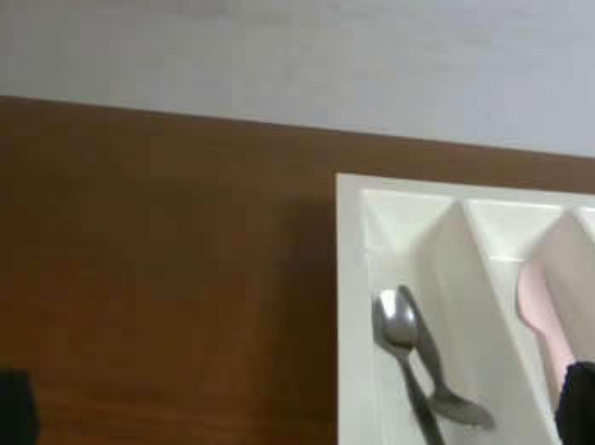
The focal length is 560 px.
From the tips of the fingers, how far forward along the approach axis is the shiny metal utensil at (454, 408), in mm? 146 mm
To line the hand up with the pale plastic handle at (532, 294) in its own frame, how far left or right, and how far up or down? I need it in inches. 6.3 in right, 6.1 in down
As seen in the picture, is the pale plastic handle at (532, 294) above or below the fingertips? above
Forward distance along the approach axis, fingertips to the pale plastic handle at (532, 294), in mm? 244 mm
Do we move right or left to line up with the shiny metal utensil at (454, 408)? right
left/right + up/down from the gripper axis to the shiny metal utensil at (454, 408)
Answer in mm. 82 mm right, 159 mm down
